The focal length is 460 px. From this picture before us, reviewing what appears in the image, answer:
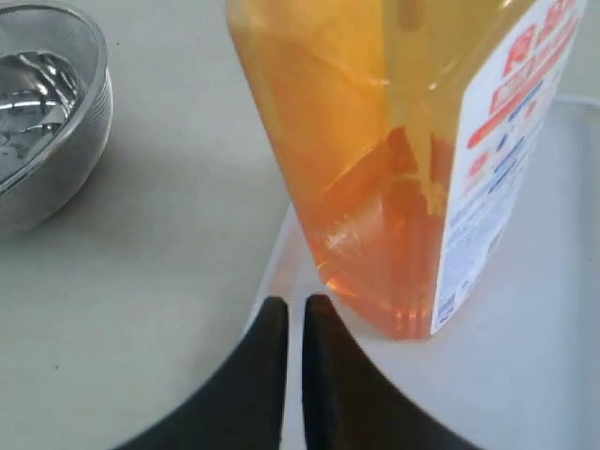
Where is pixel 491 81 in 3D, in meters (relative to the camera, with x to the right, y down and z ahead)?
(0.043, -0.028, 0.103)

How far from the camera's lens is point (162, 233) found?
0.330 m

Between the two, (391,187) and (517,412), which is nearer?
(391,187)

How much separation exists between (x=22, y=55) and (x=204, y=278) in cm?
22.7

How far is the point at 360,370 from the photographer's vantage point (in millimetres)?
83

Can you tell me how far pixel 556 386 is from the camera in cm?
23.3

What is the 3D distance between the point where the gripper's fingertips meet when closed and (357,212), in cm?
5.8

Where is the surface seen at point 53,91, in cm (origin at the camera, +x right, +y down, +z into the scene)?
(-18.7, -8.8, 35.6)

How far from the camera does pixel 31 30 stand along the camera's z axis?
1.269 feet

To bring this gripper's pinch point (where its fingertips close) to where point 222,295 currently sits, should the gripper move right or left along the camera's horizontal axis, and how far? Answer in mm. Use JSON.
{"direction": "left", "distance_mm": 48}

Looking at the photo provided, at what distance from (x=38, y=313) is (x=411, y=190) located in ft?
0.929

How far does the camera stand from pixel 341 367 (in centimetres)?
8.4

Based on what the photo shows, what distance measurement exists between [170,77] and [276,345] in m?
0.386

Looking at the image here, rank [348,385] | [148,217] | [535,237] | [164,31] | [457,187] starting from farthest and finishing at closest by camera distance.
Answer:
1. [164,31]
2. [148,217]
3. [535,237]
4. [457,187]
5. [348,385]

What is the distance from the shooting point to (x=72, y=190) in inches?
13.12

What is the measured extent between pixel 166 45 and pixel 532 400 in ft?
1.384

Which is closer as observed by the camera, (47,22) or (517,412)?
(517,412)

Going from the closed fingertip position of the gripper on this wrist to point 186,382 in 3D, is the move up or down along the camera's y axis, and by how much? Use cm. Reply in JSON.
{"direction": "down", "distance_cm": 6.9}

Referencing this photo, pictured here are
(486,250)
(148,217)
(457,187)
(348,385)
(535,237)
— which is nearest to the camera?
(348,385)

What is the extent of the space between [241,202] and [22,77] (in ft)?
0.645

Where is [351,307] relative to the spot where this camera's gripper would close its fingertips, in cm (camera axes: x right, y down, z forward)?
(3.0, 2.4, 13.8)

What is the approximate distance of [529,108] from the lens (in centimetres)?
13.5

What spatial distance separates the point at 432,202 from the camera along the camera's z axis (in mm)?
132

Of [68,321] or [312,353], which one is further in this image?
[68,321]

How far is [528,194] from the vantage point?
0.965 ft

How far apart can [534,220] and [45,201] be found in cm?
31.4

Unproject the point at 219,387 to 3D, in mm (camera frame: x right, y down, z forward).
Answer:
(-13, 30, 77)
